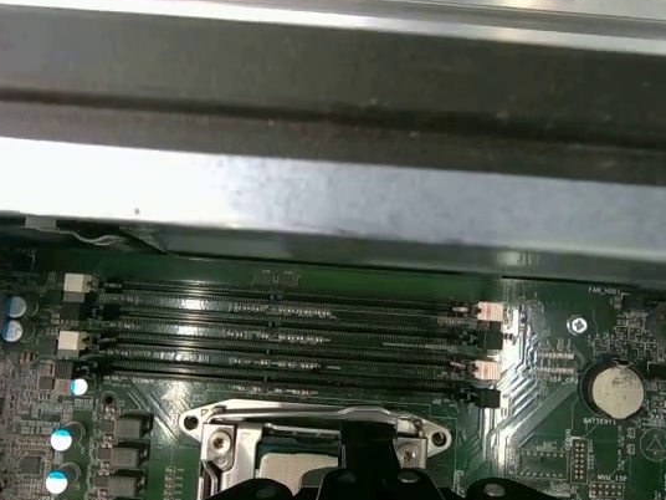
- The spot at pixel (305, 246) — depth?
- Looks like 17.0 cm.
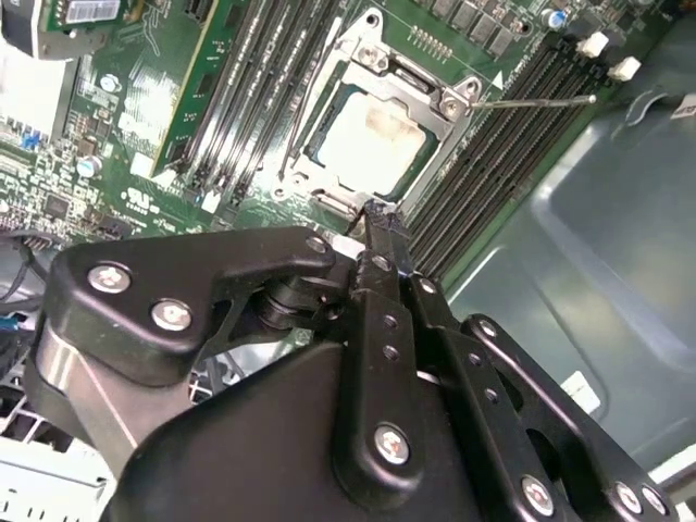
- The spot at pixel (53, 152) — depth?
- Looks like 21.6 cm.
